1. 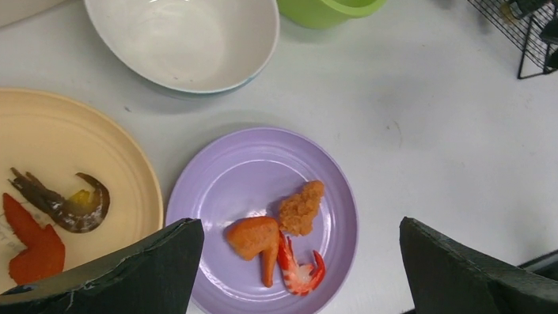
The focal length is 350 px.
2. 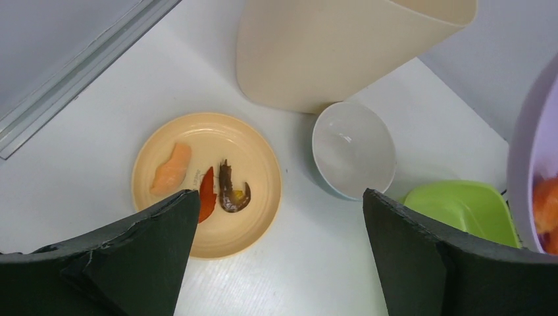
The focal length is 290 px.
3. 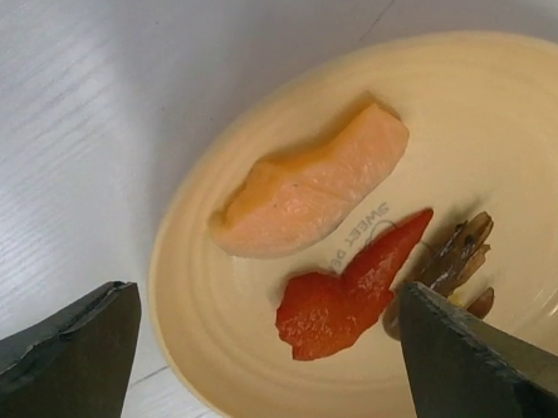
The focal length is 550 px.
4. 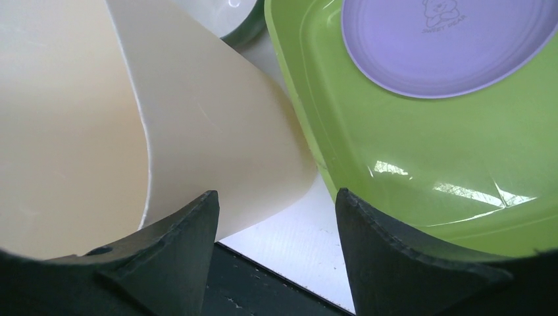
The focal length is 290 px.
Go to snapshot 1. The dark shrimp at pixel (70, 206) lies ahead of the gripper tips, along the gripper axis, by 8 cm.
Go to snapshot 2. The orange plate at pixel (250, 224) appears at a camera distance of 41 cm.
